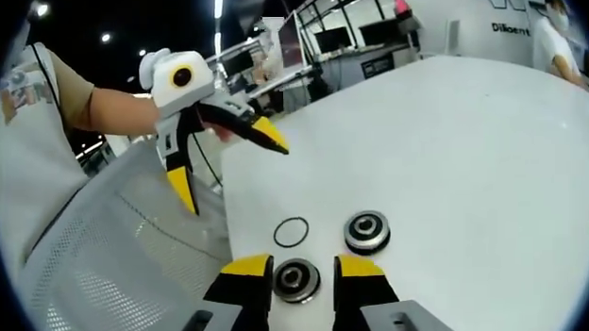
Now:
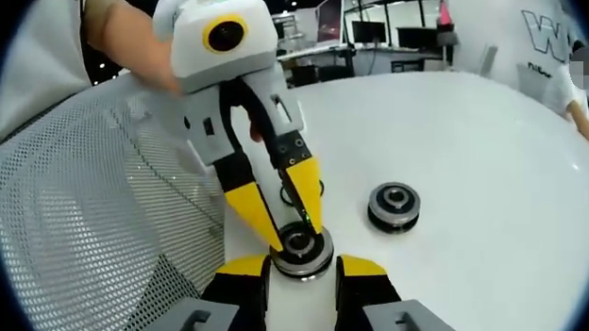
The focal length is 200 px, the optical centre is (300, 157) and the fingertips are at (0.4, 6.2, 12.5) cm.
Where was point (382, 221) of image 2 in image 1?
[358, 248]
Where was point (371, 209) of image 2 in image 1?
[347, 240]
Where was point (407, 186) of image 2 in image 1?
[375, 211]
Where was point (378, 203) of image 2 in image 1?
[351, 234]
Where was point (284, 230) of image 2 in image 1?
[278, 268]
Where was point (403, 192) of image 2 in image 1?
[371, 220]
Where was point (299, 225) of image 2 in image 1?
[291, 263]
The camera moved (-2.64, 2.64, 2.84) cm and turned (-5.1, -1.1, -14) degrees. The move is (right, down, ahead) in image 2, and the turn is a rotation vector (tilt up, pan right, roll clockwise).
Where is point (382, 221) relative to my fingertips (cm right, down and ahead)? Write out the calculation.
Match in image 1: (358, 248)
Lens distortion: too large to triangulate
Depth by eye: about 13.1 cm
Right of the camera: about 5.9 cm
Down from the camera: about 4.6 cm
Offset = (right, down, depth) - fingertips = (5.9, 4.6, 13.1) - (0.4, 6.2, 12.5) = (5.5, -1.6, 0.6) cm
If I closed now, would that point be between the fingertips? no
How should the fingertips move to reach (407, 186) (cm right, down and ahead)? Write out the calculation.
Match in image 1: (375, 211)
Lens distortion: too large to triangulate
Depth by eye: about 14.8 cm
Right of the camera: about 8.8 cm
Down from the camera: about 2.4 cm
Offset = (right, down, depth) - fingertips = (8.8, 2.4, 14.8) - (0.4, 6.2, 12.5) = (8.4, -3.8, 2.3) cm
If I closed now, would that point be between the fingertips? no
